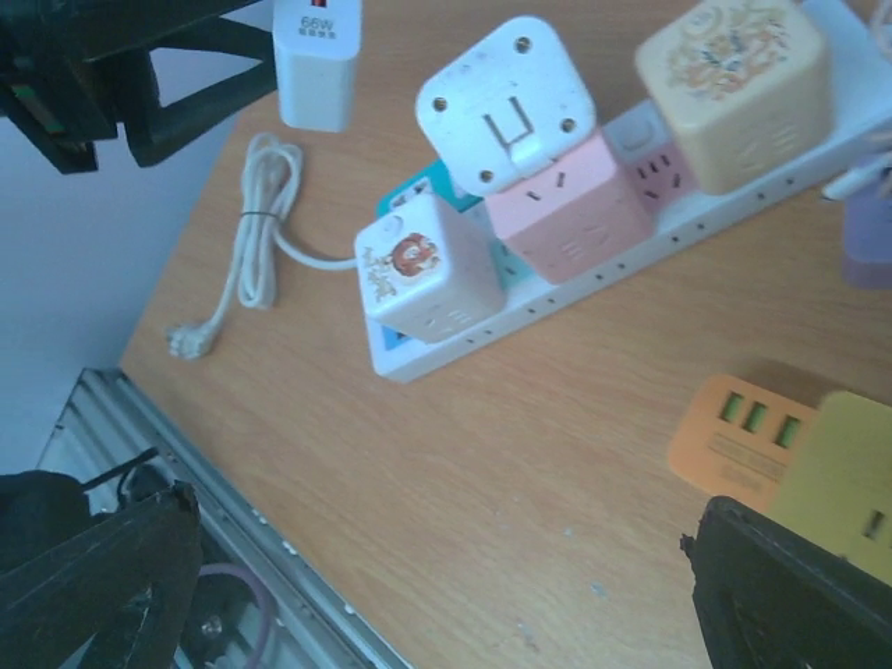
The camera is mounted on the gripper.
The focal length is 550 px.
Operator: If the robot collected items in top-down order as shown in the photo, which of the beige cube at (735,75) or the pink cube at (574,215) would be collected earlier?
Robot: The beige cube.
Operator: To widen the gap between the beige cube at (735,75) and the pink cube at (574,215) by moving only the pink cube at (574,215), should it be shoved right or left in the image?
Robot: Left.
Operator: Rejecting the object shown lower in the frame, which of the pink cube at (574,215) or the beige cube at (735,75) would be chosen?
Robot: The beige cube.
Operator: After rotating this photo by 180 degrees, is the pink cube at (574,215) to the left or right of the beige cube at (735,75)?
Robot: Right.
